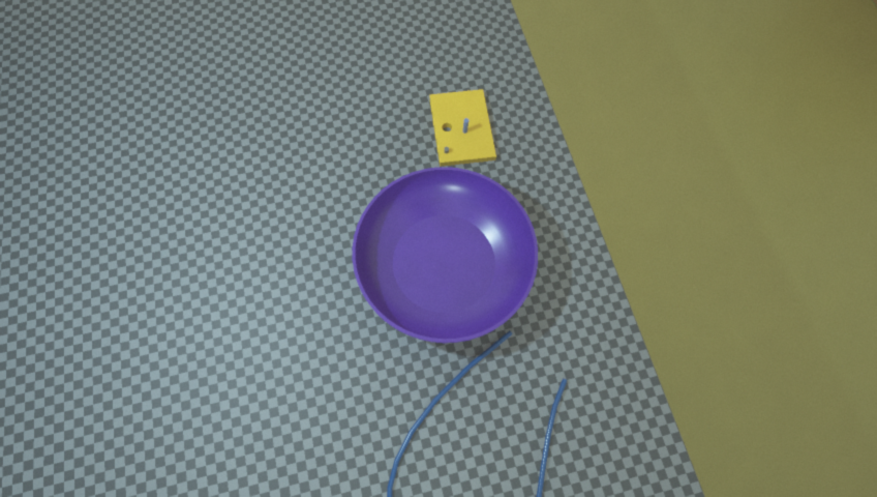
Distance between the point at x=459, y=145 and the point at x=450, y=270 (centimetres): 14.8
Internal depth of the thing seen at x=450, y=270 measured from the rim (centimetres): 3.9
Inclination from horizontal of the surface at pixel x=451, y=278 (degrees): 0
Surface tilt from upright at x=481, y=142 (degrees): 90
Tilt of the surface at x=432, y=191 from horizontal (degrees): 44
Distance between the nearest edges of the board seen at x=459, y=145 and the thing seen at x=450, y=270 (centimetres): 3.9
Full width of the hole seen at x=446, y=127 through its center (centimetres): 1.2
